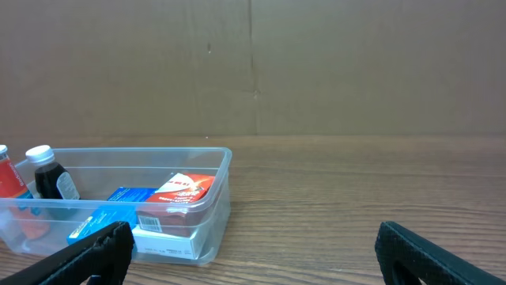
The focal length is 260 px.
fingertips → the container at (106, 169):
40.4cm
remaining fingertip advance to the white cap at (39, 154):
25.8cm
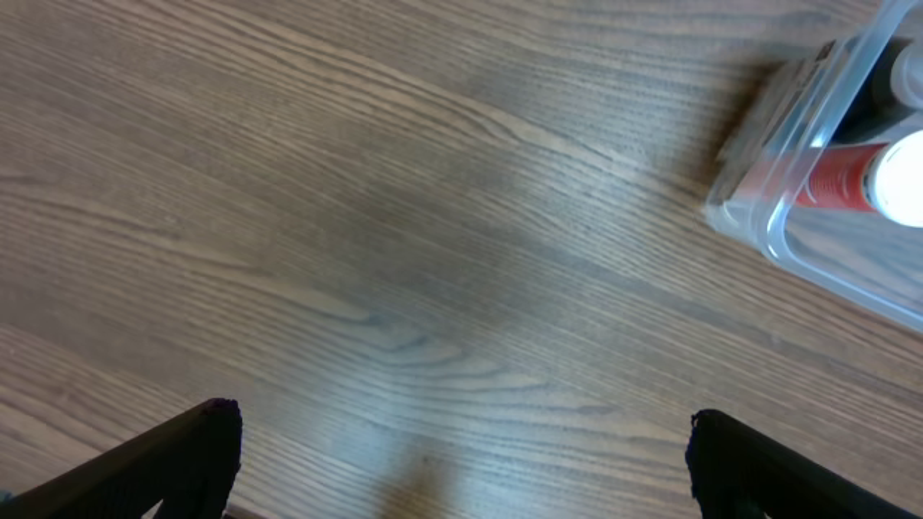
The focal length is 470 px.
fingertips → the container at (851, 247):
33.0cm
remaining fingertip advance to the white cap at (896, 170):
9.0cm
